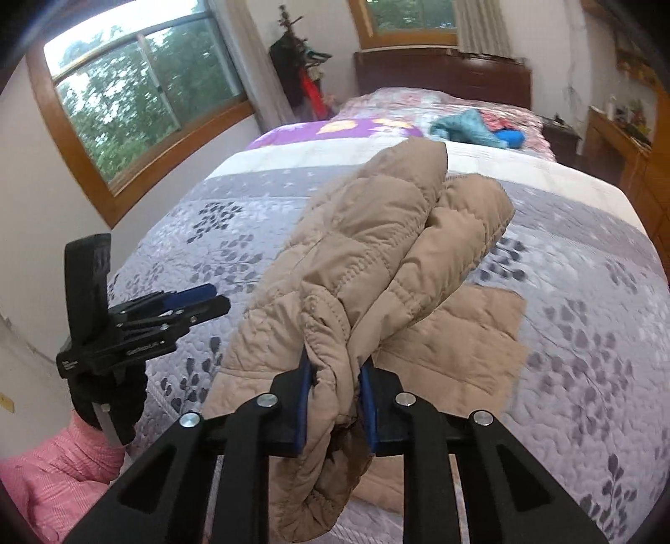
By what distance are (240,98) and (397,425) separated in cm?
231.2

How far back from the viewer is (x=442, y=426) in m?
0.064

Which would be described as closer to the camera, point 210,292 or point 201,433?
point 201,433

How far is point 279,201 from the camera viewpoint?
0.544 meters

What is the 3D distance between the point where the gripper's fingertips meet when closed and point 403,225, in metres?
0.077

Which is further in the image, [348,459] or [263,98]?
[263,98]

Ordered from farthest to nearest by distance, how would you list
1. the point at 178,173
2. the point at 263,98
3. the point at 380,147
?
the point at 263,98 → the point at 178,173 → the point at 380,147

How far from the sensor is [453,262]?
126 mm

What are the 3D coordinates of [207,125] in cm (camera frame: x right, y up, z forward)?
(-89.7, 112.2, 138.1)

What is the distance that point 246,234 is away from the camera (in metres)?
0.495

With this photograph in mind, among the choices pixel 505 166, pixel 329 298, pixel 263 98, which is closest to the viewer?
pixel 329 298

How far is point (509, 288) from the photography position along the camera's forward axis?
0.936 feet

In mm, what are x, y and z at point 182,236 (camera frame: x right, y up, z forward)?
(-398, 126, 576)

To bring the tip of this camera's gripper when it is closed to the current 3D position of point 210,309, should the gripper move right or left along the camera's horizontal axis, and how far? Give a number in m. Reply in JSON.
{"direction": "left", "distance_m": 0.106}

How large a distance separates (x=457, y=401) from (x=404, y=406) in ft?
0.620

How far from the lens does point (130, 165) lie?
106.8 centimetres

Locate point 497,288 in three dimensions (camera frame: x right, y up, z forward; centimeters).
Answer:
(21.6, -0.5, 29.1)

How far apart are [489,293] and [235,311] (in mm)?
363

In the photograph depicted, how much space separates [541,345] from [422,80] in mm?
2649

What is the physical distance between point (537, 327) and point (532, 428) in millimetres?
126

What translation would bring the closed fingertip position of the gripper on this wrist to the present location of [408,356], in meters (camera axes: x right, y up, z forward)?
(0.078, -0.040, 0.127)

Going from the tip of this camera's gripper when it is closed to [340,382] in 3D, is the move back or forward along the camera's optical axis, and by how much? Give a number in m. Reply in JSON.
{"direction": "back", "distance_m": 0.032}

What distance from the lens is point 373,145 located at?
0.632 metres

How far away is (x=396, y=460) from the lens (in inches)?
7.46

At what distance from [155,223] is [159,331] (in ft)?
5.021

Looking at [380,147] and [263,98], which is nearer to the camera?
[380,147]

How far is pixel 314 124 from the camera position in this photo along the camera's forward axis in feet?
3.706
